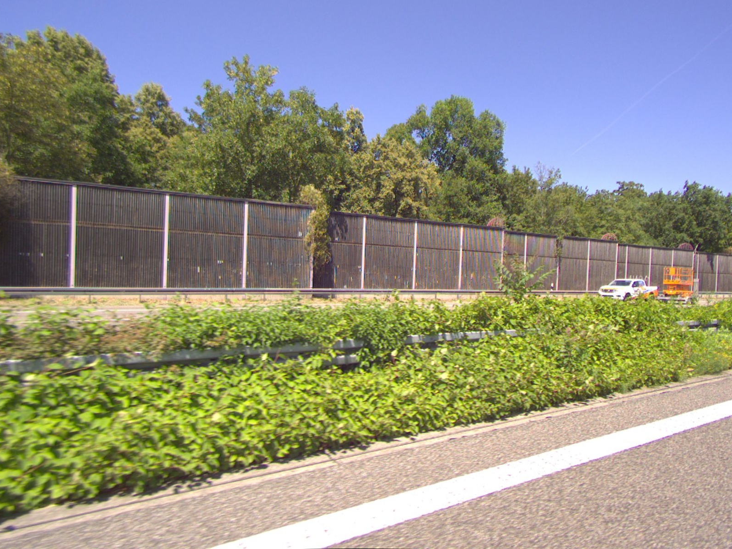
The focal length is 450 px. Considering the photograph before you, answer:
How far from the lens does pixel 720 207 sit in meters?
56.2

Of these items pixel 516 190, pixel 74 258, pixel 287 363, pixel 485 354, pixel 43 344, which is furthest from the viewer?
pixel 516 190

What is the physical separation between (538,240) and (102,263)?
33.0 m

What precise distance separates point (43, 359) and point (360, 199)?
4376 cm

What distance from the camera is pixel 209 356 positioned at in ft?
15.2

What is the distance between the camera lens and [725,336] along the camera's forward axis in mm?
9513

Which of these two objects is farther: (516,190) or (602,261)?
(516,190)

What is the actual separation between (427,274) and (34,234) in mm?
23016

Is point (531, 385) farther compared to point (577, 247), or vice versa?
point (577, 247)

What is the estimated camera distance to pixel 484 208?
50.8 meters

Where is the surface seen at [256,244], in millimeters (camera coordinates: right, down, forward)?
(-6102, -1589, 25093)

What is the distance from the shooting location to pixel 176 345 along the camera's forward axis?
4.43 m

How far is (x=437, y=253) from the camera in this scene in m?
32.6

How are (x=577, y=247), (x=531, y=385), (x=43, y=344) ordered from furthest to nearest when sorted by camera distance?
(x=577, y=247) > (x=531, y=385) > (x=43, y=344)

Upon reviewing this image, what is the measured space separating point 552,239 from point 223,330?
3997 cm

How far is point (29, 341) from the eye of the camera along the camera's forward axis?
153 inches

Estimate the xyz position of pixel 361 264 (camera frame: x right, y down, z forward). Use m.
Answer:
(-0.31, -0.64, 29.83)

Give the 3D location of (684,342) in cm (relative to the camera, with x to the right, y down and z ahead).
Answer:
(543, 113, 772)

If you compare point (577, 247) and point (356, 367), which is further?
point (577, 247)

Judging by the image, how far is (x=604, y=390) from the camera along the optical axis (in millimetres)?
6227

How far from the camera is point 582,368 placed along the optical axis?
623 centimetres

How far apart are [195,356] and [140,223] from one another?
67.6 feet

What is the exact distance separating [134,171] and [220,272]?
1296cm
